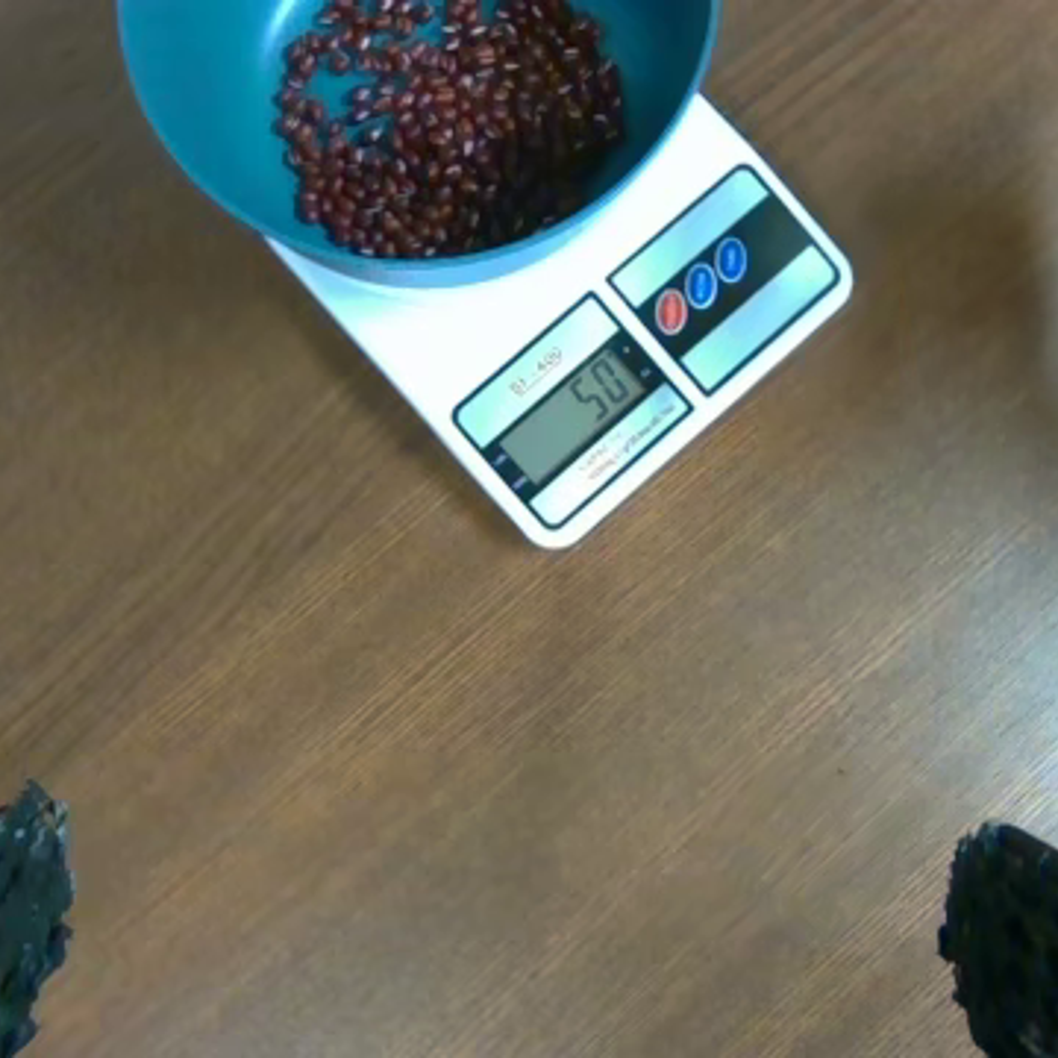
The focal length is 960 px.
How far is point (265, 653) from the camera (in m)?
0.344
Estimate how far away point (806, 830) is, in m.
0.335
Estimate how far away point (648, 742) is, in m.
0.339
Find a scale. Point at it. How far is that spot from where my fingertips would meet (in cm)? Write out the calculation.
Where the fingertips would meet: pixel (515, 868), depth ≈ 9.5 cm
Scale: pixel (571, 365), depth ≈ 33.4 cm
Forward = object depth - fingertip depth = 33.4 - 9.5 = 23.9 cm
Right of the fingertips ≈ 1.7 cm
Down from the fingertips ≈ -9.1 cm
Distance = sqrt(forward^2 + right^2 + down^2) = sqrt(23.9^2 + 1.7^2 + (-9.1)^2) = 25.6 cm
